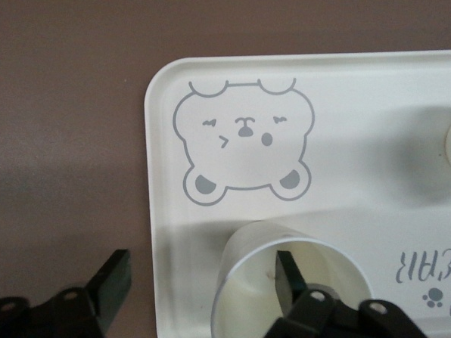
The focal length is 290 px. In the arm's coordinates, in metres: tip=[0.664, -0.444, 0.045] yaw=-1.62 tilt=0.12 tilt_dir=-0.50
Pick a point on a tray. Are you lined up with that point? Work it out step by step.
Tray: pixel (320, 144)
Where the gripper would land: (203, 247)
Error right in the picture ≈ 0.089 m
Error up in the picture ≈ 0.072 m
Picture right, in the arm's axes = (cos(yaw), sin(yaw)) = (cos(-1.62), sin(-1.62)) = (-0.049, -0.999)
Picture up, in the arm's axes = (-sin(yaw), cos(yaw)) = (0.999, -0.049)
Move = error right × picture right + error up × picture up = 0.089 × (-0.049, -0.999) + 0.072 × (0.999, -0.049) = (0.068, -0.092) m
Target = tip + move = (0.664, -0.444) + (0.068, -0.092) = (0.732, -0.536) m
Distance to move = √(0.068² + (-0.092)²) = 0.114 m
Lined up (within 0.02 m)? 0.114 ≥ 0.02, so no
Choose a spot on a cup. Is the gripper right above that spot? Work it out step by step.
Cup: pixel (246, 308)
Where the gripper would land: (203, 247)
Error right in the picture ≈ 0.029 m
Error up in the picture ≈ -0.043 m
Picture right, in the arm's axes = (cos(yaw), sin(yaw)) = (cos(-1.62), sin(-1.62)) = (-0.049, -0.999)
Picture up, in the arm's axes = (-sin(yaw), cos(yaw)) = (0.999, -0.049)
Move = error right × picture right + error up × picture up = 0.029 × (-0.049, -0.999) + (-0.043) × (0.999, -0.049) = (-0.044, -0.027) m
Target = tip + move = (0.664, -0.444) + (-0.044, -0.027) = (0.620, -0.471) m
Distance to move = √((-0.044)² + (-0.027)²) = 0.052 m
Lined up (within 0.02 m)? 0.052 ≥ 0.02, so no
